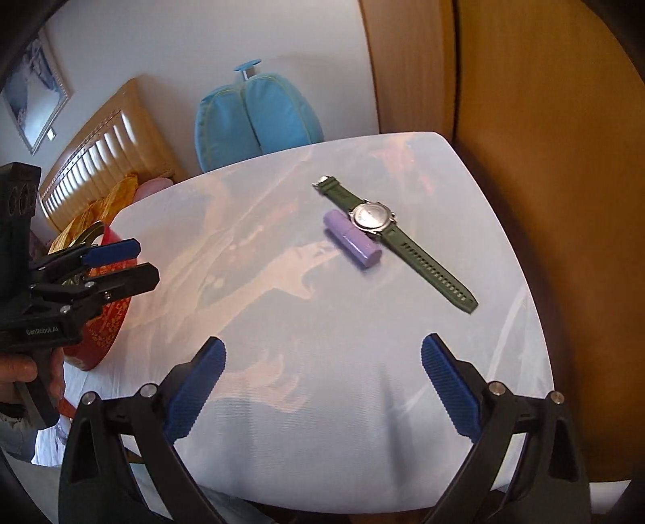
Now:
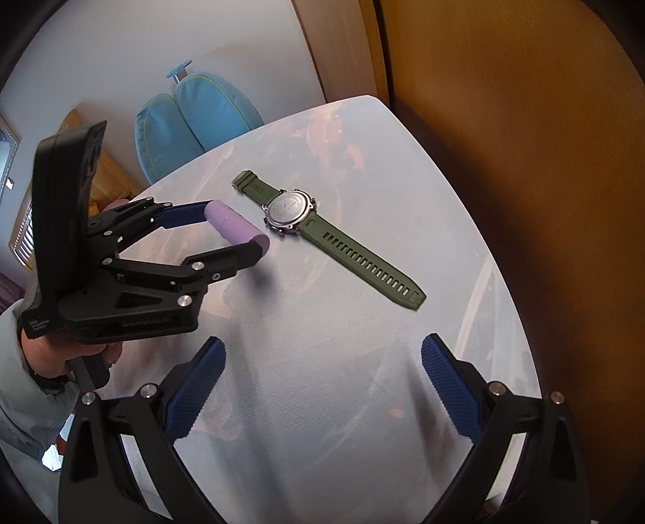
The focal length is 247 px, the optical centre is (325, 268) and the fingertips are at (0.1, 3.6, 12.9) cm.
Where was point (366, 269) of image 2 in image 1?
[434, 276]
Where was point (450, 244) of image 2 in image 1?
[498, 266]
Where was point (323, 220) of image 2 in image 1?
[401, 232]
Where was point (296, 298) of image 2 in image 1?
[375, 291]
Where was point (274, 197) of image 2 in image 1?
[358, 204]
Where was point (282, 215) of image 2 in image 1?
[367, 221]
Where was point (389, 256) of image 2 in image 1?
[452, 269]
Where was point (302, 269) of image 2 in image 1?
[381, 268]
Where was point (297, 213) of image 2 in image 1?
[380, 222]
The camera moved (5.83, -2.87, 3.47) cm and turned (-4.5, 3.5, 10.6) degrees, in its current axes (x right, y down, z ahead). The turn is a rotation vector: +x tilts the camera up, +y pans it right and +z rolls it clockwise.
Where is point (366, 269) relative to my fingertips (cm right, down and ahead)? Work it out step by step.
Same point in image 1: (434, 276)
Lens distortion: too large to triangulate
Estimated depth ≈ 19.1 cm
Right of the camera = (x - centre x) * depth / focal length = (366 - 325) * 19.1 / 247 = 3.2 cm
Down from the camera = (y - centre y) * depth / focal length = (269 - 268) * 19.1 / 247 = 0.1 cm
Offset = (right, down, depth) - fingertips = (3.2, 0.1, 19.1) - (0.1, 3.6, 12.9) = (3.1, -3.5, 6.2) cm
Is that point where the fingertips would close? no
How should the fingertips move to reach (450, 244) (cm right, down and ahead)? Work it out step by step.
Same point in image 1: (498, 266)
Lens distortion: too large to triangulate
Estimated depth ≈ 18.6 cm
Right of the camera ≈ 10.4 cm
Down from the camera ≈ -2.0 cm
Offset = (right, down, depth) - fingertips = (10.4, -2.0, 18.6) - (0.1, 3.6, 12.9) = (10.3, -5.6, 5.7) cm
Is that point where the fingertips would close? no
